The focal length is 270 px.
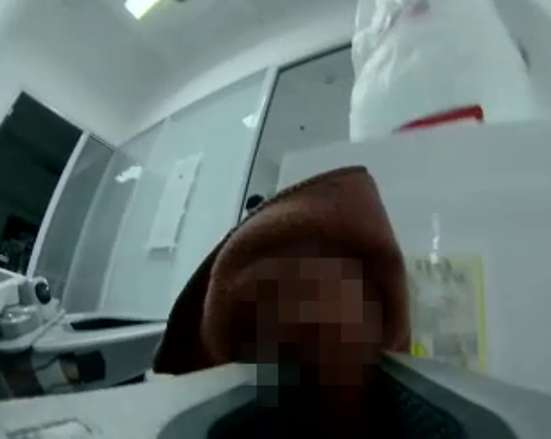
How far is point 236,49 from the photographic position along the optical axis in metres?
2.416

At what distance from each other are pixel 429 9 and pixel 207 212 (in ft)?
4.879

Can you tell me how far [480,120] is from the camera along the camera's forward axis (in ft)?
0.603

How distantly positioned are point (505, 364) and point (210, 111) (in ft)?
7.568

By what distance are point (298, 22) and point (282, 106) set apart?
2.530ft

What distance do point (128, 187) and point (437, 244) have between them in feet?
9.313

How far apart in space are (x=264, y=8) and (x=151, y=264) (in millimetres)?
2351

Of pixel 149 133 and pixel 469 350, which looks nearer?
pixel 469 350

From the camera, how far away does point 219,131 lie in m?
1.895

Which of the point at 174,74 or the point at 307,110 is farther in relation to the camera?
the point at 174,74

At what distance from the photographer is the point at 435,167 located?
151 mm

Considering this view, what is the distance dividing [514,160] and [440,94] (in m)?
0.127

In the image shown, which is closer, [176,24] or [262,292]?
[262,292]

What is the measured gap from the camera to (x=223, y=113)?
6.490ft

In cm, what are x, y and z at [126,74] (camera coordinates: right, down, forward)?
(-186.3, -169.8, 301.5)

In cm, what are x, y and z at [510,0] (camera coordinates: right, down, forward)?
(34.0, -35.1, 24.7)

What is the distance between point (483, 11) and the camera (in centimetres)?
21.4

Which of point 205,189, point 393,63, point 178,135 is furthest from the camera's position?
point 178,135

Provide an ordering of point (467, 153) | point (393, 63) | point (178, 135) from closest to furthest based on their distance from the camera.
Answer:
point (467, 153) → point (393, 63) → point (178, 135)

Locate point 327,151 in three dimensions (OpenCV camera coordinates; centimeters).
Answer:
(3.8, -5.2, 20.1)

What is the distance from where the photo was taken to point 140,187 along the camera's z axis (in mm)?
2343

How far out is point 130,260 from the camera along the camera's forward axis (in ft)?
6.524

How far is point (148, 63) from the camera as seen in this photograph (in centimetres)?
307.5
